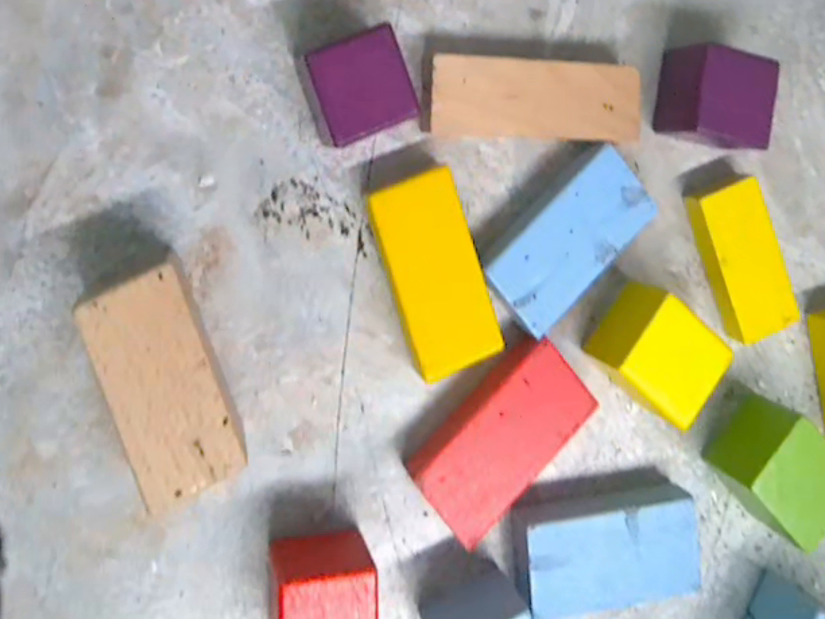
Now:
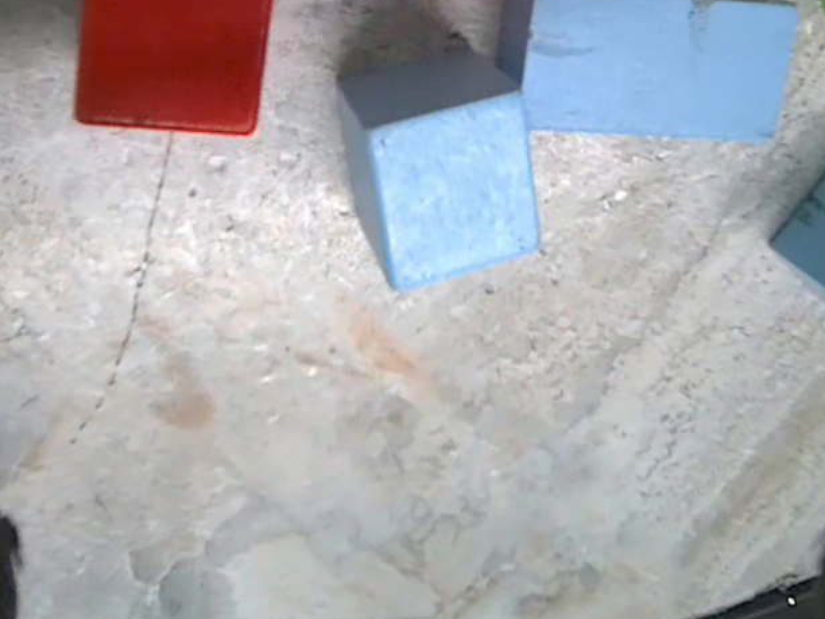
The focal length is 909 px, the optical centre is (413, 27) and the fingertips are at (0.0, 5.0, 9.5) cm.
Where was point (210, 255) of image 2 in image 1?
out of view
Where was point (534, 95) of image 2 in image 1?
[540, 601]
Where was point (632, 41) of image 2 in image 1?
[594, 548]
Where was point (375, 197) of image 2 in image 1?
out of view
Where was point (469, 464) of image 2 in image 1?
out of view
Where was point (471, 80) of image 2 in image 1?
[499, 601]
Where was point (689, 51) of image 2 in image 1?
[631, 545]
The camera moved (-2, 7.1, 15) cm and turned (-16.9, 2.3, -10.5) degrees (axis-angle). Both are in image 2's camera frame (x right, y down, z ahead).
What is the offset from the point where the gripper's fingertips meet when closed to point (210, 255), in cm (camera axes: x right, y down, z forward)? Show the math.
Same point in image 1: out of view, so can't triangulate
Depth by eye ≈ 18.5 cm
Right of the camera ≈ -4.1 cm
Down from the camera ≈ 4.3 cm
From the fingertips = (right, down, depth) - fingertips = (-4.1, 4.3, 18.5) - (0.0, 5.0, 9.5) = (-4.1, -0.7, 9.0) cm
Between the fingers? no
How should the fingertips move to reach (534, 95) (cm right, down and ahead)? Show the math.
Same point in image 1: (540, 601)
Lens distortion: small, but non-square pixels can throw off triangulation
Depth by eye ≈ 18.0 cm
Right of the camera = (x - centre x) · depth / focal length = (534 - 413) · 18.0 / 909 = 2.4 cm
Down from the camera = (y - centre y) · depth / focal length = (95 - 27) · 18.0 / 909 = 1.3 cm
From the fingertips = (right, down, depth) - fingertips = (2.4, 1.3, 18.0) - (0.0, 5.0, 9.5) = (2.4, -3.7, 8.5) cm
Between the fingers? no
